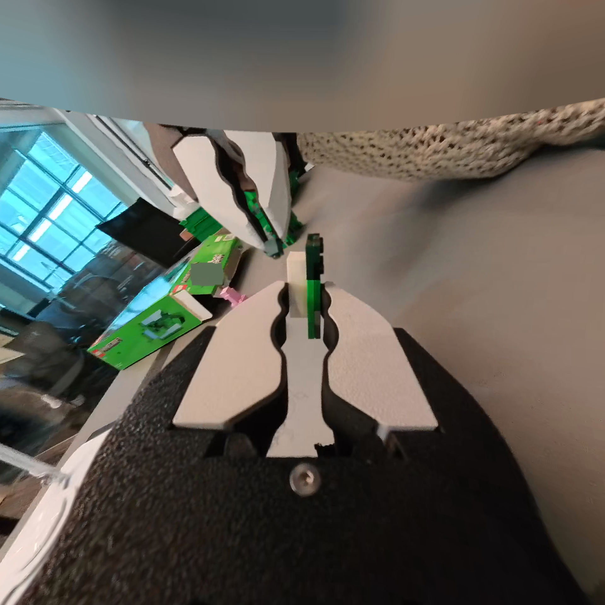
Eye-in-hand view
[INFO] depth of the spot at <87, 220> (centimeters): 440.2
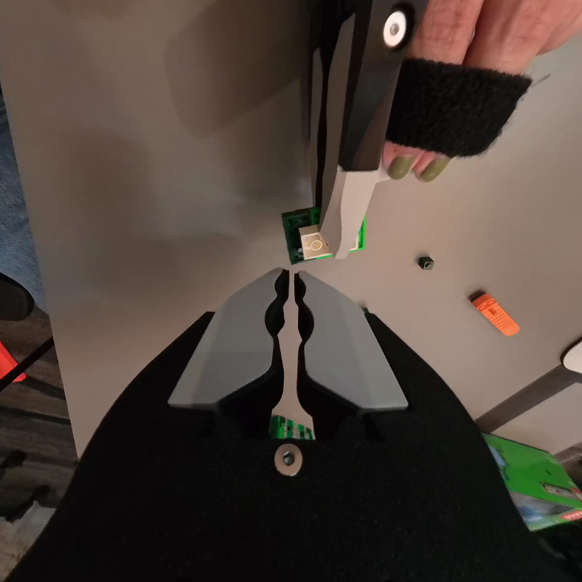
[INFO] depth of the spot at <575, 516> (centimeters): 34.8
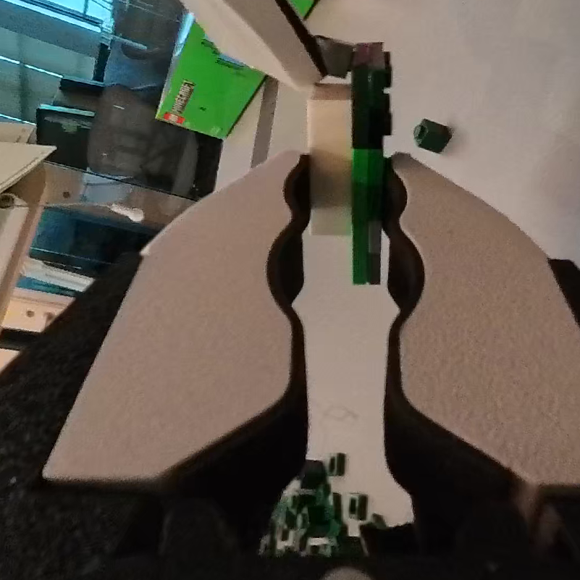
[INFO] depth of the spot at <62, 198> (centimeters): 389.2
